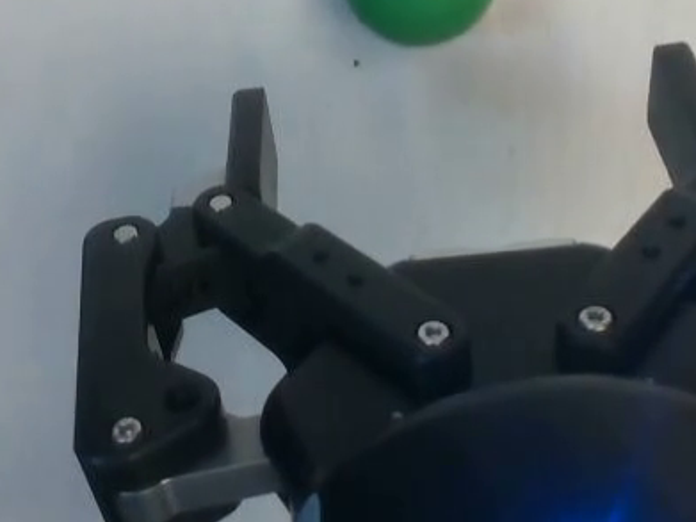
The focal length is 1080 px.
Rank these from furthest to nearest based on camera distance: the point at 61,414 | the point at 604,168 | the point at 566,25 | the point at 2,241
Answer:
the point at 61,414, the point at 2,241, the point at 604,168, the point at 566,25

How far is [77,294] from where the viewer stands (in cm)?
38.6

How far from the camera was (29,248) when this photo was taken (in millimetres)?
377

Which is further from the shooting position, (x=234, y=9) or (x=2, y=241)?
(x=2, y=241)

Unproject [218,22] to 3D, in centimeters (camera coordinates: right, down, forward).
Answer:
(-3.9, -7.2, 32.5)

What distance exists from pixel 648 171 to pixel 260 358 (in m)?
0.151

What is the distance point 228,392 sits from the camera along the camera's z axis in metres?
0.405

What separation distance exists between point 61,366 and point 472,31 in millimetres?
199

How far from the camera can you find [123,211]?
365 millimetres

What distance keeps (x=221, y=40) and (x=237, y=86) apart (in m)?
0.016

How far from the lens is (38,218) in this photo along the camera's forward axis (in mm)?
369

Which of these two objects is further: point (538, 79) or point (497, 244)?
point (497, 244)

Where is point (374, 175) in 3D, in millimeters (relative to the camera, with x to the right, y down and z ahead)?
(9, -28, 350)

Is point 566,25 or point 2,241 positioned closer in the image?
point 566,25

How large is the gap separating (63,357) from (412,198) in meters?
0.147

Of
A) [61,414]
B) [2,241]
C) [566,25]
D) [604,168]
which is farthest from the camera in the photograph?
[61,414]

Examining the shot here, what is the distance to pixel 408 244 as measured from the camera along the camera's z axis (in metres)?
0.363

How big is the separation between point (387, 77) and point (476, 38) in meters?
0.029

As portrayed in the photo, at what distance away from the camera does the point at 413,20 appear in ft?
0.911

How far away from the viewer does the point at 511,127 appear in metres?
0.336

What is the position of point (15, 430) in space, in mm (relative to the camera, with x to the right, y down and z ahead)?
(-130, 66, 425)

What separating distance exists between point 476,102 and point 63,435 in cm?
21.2

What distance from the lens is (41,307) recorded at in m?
0.390
